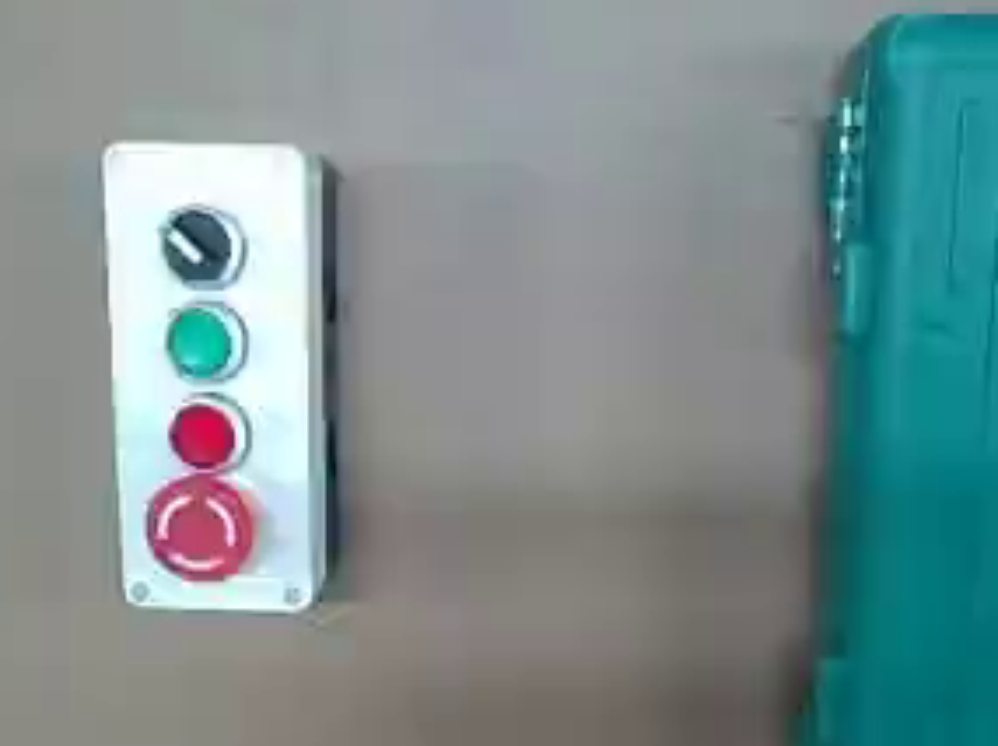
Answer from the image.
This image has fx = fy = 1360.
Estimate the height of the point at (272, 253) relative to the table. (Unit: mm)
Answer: 68 mm
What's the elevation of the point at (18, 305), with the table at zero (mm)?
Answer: 0 mm
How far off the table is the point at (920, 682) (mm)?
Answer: 76 mm
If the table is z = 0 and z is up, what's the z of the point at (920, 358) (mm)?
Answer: 73 mm
